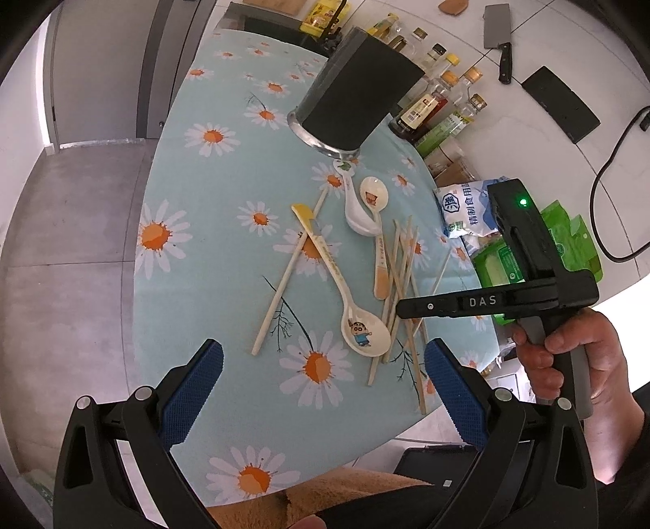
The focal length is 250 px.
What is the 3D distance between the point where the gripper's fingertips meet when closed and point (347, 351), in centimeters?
7.6

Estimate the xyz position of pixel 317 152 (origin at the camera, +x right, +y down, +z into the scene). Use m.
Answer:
(-0.012, -0.153, 0.295)

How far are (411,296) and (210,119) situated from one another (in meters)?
0.309

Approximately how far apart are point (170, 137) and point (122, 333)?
3.083 feet

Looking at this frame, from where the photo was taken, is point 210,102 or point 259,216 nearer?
point 259,216

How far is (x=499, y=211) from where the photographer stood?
163 mm

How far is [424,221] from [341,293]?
0.224 m

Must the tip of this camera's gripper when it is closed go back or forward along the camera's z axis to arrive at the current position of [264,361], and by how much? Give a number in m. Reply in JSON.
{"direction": "forward", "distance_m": 0.030}

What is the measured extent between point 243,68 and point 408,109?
34.3cm

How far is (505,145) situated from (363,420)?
1.755 feet

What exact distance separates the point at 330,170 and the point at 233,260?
17.6 cm

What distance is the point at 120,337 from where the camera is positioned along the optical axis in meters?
0.729

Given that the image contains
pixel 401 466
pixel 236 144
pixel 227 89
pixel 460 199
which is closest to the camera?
pixel 236 144

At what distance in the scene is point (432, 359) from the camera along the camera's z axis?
103 mm

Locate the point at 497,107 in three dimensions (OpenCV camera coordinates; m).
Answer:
(0.365, -0.352, 0.355)

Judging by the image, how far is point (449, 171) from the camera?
42.0cm

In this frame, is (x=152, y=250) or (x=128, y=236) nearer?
(x=152, y=250)

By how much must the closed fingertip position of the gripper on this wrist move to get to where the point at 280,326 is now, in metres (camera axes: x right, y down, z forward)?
(-0.033, 0.005, 0.048)

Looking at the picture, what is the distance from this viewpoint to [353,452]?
0.160 meters

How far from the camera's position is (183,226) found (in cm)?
16.8

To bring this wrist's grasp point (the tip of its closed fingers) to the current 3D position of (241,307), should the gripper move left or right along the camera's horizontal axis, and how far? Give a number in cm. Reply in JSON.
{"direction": "left", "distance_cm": 6.0}

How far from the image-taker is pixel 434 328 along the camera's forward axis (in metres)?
0.269

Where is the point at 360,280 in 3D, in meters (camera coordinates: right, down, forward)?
(0.032, 0.007, 0.238)

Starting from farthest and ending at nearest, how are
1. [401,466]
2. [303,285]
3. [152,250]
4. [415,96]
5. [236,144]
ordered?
[401,466] → [415,96] → [236,144] → [303,285] → [152,250]

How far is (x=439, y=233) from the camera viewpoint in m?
0.372

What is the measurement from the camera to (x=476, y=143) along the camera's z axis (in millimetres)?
418

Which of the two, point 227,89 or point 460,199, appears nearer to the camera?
point 227,89
